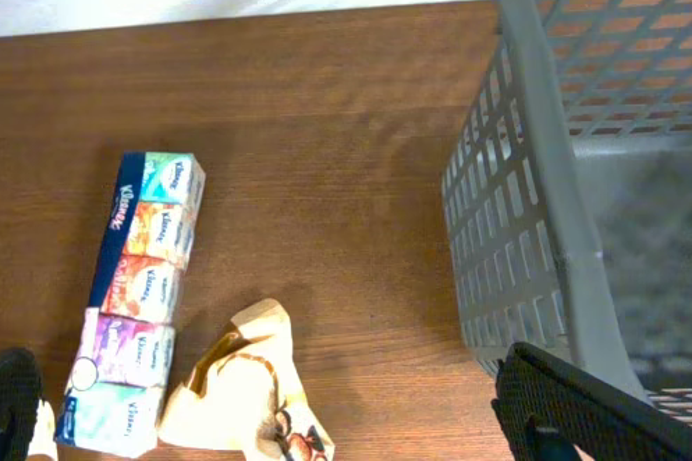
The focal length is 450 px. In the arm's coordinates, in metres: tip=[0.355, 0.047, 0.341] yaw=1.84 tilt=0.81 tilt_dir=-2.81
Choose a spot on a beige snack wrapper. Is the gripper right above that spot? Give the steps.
Beige snack wrapper: at (238, 410)
Going straight down, the gripper lands at: (301, 375)
Gap right in the image ~ -0.053 m
Gap up in the image ~ -0.029 m
Image right, in the arm's axes = (cos(yaw), sin(yaw)) = (cos(1.84), sin(1.84)) = (-0.266, 0.964)
Image up, in the arm's axes = (-sin(yaw), cos(yaw)) = (-0.964, -0.266)
Move = gap right * image right + gap up * image up = -0.053 * (-0.266, 0.964) + (-0.029) * (-0.964, -0.266) = (0.042, -0.043) m
New position = tip + move = (0.355, 0.047) + (0.042, -0.043) = (0.397, 0.004) m
Length of the move = sqrt(0.042**2 + (-0.043)**2) = 0.060 m
Lined up (within 0.02 m)? 0.060 >= 0.02, so no
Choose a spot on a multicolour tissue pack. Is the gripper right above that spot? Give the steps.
Multicolour tissue pack: at (117, 379)
Going straight down, the gripper lands at: (301, 375)
Gap right in the image ~ -0.152 m
Gap up in the image ~ -0.006 m
Image right, in the arm's axes = (cos(yaw), sin(yaw)) = (cos(1.84), sin(1.84)) = (-0.266, 0.964)
Image up, in the arm's axes = (-sin(yaw), cos(yaw)) = (-0.964, -0.266)
Move = gap right * image right + gap up * image up = -0.152 * (-0.266, 0.964) + (-0.006) * (-0.964, -0.266) = (0.046, -0.145) m
New position = tip + move = (0.355, 0.047) + (0.046, -0.145) = (0.401, -0.098) m
Length of the move = sqrt(0.046**2 + (-0.145)**2) = 0.152 m
Lined up (within 0.02 m)? 0.152 >= 0.02, so no
